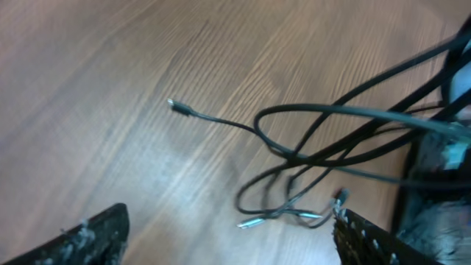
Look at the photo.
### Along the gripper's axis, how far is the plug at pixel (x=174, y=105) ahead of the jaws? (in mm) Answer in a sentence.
The axial distance from the jaws to the plug at pixel (x=174, y=105) is 291 mm.

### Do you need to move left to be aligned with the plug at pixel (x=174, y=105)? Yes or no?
yes

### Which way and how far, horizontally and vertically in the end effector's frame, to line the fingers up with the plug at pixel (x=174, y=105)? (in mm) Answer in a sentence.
To center the plug at pixel (x=174, y=105) on the tool axis, the gripper moves 98 mm to the left and 57 mm down.

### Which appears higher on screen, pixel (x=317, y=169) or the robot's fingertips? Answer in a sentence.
In the picture, pixel (x=317, y=169) appears higher than the robot's fingertips.

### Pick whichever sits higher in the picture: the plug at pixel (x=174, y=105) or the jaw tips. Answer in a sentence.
In the picture, the plug at pixel (x=174, y=105) appears higher than the jaw tips.

